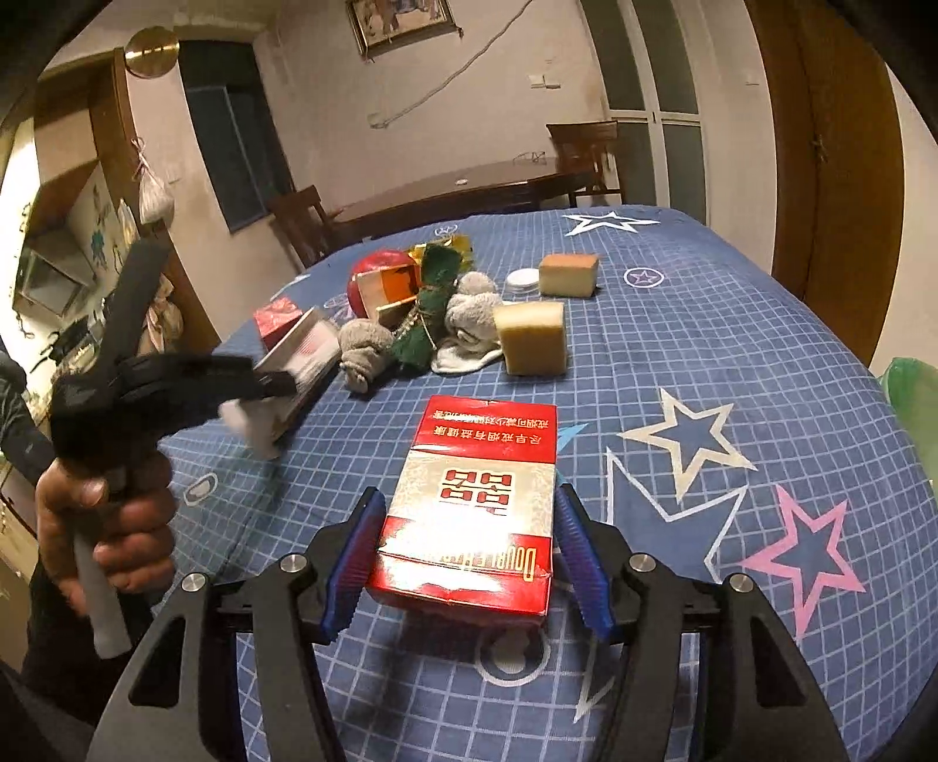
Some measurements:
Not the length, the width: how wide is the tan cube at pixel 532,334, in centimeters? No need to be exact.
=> 4cm
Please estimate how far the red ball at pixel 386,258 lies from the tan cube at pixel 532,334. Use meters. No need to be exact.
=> 0.19m
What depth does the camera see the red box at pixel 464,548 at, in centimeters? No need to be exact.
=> 10cm
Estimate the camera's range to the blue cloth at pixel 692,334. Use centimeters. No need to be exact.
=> 22cm
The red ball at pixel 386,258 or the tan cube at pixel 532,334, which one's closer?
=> the tan cube
